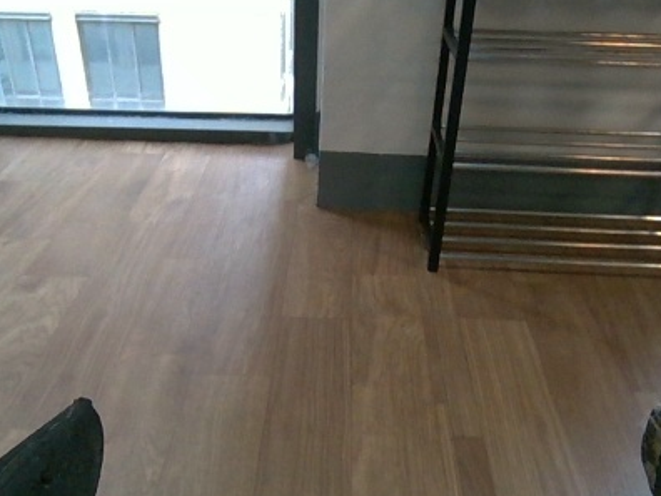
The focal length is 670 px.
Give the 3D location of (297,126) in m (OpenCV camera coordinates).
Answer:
(-0.078, -0.286, 1.588)

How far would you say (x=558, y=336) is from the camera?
37.16 inches

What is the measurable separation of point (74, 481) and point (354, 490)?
0.65 meters

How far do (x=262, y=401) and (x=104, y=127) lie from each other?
1.14 metres

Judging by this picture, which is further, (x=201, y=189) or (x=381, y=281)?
(x=201, y=189)

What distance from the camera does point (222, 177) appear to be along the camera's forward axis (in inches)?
57.02

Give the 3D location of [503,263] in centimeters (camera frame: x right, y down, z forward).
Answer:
(28.9, 2.6, 112.6)

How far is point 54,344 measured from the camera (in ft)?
2.98

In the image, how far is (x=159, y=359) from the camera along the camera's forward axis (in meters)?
0.88

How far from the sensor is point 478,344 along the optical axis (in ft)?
3.04

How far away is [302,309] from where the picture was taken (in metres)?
1.00

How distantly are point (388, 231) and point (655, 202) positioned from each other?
0.53m

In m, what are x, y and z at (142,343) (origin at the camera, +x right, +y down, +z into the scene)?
(-0.262, 0.133, 0.914)

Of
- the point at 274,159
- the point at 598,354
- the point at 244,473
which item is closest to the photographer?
the point at 244,473

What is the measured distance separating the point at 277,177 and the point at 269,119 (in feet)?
1.22

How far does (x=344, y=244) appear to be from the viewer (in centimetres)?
118.0

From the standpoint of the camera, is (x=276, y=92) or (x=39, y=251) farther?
(x=276, y=92)

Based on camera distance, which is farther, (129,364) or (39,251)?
(39,251)

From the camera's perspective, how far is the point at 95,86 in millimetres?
1850

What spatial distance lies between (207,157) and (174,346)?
73.9 centimetres

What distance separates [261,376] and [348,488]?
21.0 cm

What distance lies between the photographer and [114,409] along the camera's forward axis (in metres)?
0.80

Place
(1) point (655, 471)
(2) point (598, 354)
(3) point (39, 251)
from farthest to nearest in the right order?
(3) point (39, 251)
(2) point (598, 354)
(1) point (655, 471)
